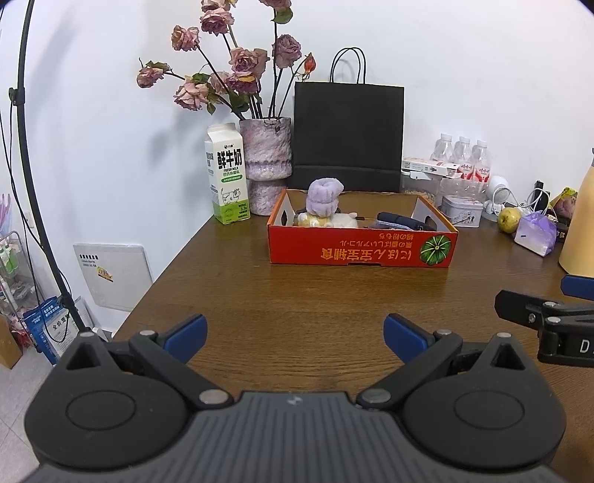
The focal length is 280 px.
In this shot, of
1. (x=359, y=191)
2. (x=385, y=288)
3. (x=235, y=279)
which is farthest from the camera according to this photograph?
(x=359, y=191)

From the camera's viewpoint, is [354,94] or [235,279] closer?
[235,279]

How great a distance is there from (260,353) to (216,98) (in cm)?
51.7

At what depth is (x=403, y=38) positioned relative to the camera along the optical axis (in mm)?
533

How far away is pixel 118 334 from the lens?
30.9 cm

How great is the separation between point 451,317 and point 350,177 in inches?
15.54

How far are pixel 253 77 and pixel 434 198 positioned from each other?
50.7cm

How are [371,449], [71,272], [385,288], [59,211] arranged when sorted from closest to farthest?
[371,449]
[385,288]
[59,211]
[71,272]

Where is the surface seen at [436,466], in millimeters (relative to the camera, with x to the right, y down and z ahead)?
(26, 41, 34)

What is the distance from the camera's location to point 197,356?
0.944 ft

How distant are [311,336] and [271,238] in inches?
7.24

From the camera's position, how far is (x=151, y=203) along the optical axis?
815 millimetres

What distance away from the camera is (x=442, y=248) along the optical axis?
425mm

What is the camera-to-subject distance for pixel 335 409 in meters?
0.055

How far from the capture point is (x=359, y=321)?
339 millimetres

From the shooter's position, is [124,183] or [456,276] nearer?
[456,276]

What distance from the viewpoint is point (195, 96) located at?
45.7 cm

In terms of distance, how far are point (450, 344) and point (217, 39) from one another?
82.2 cm

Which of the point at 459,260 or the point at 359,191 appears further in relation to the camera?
the point at 359,191

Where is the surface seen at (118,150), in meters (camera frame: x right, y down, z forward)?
(-0.584, -0.320, 0.737)

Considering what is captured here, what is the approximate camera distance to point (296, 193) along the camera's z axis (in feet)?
2.085

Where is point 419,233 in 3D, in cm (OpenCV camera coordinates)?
(20.0, -2.2, 41.7)

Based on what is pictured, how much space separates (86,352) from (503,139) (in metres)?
0.953
